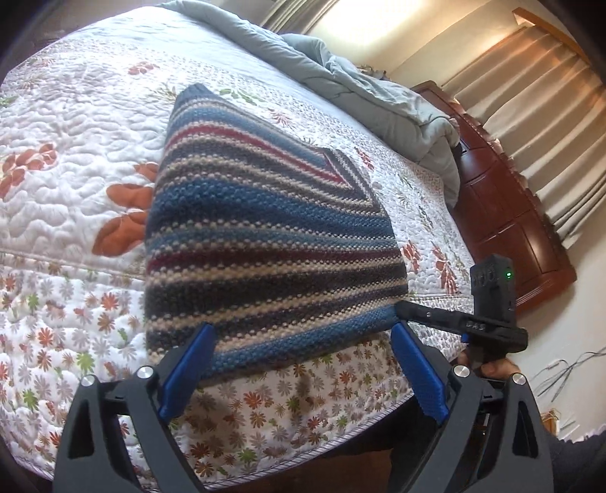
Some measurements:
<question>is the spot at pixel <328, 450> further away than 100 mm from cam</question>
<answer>yep</answer>
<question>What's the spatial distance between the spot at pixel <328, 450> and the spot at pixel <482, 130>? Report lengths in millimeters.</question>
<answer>1795 mm</answer>
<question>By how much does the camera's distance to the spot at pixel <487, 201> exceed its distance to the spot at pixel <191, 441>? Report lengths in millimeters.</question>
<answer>894 mm</answer>
